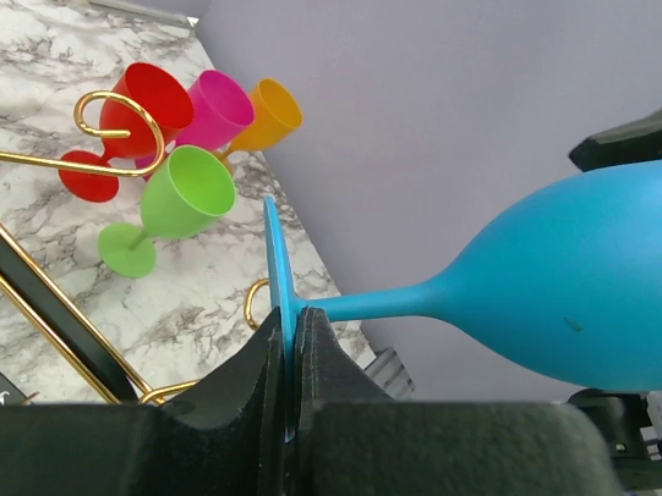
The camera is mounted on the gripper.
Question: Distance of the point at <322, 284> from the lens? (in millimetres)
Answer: 841 millimetres

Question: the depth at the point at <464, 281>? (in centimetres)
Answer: 15.9 centimetres

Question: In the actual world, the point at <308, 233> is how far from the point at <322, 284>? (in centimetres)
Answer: 12.6 centimetres

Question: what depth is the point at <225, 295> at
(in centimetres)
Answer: 66.5 centimetres

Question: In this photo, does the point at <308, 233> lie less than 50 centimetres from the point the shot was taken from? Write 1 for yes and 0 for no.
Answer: 0

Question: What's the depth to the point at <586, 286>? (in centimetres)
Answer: 14.0 centimetres

